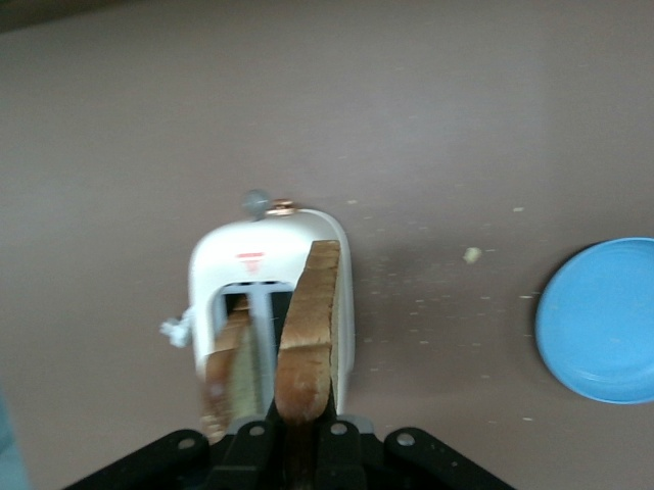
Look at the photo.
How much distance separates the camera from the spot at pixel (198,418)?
The estimated depth of the spot at pixel (198,418) from the camera is 54.4 centimeters.

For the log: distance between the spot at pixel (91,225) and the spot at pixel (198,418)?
The Euclidean distance from the spot at pixel (91,225) to the spot at pixel (198,418) measures 29.8 centimeters.

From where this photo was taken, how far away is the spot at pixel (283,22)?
The distance from the camera to the spot at pixel (283,22) is 46.0 centimeters.

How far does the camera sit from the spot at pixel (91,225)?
The distance between the lens and the spot at pixel (91,225) is 51.9 centimeters.

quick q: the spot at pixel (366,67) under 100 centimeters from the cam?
Yes.

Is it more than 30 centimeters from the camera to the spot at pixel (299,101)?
Yes.

